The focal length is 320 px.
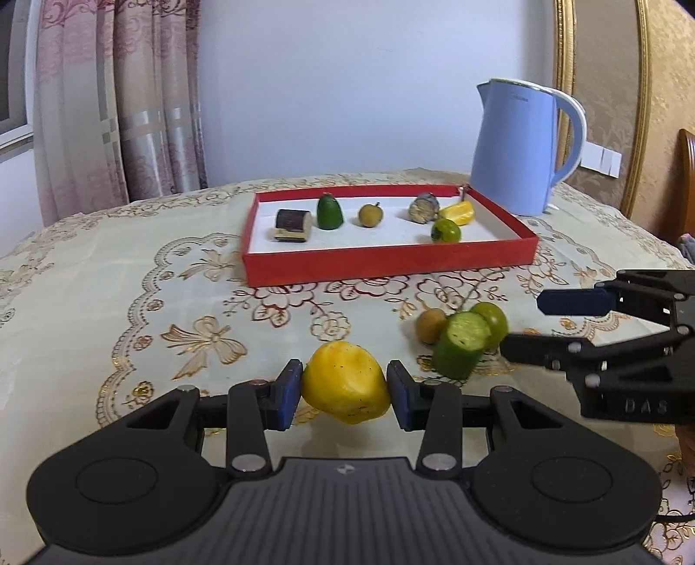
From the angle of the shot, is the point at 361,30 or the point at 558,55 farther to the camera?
the point at 361,30

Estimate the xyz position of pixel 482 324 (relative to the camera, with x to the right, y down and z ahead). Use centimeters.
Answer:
(9.1, 2.4, 20.2)

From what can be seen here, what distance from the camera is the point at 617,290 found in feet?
0.499

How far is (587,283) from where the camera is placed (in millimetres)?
307

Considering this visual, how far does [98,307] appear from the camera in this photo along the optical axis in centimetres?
25.4

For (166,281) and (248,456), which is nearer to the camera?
(248,456)

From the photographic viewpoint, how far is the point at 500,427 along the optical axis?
0.073 meters

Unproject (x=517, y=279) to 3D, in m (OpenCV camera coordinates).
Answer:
(0.183, -0.010, 0.312)

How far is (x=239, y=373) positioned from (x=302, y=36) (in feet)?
3.838

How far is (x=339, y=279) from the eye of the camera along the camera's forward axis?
29.8 cm

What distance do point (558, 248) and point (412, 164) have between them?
2.760 feet

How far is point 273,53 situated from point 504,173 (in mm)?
960

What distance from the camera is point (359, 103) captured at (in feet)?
3.317

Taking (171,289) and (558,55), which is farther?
(558,55)

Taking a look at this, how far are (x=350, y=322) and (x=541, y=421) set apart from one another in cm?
18.7

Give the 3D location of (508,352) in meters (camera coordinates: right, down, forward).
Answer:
(0.091, 0.035, 0.163)

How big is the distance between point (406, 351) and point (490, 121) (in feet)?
1.455

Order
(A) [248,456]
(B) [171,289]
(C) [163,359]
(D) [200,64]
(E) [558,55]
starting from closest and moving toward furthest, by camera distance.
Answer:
1. (A) [248,456]
2. (C) [163,359]
3. (B) [171,289]
4. (E) [558,55]
5. (D) [200,64]

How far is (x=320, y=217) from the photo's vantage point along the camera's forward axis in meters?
0.382

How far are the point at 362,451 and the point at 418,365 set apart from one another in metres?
0.077

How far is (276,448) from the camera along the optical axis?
0.530ft

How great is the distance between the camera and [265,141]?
1125 mm

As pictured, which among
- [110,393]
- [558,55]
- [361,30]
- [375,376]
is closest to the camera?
[375,376]
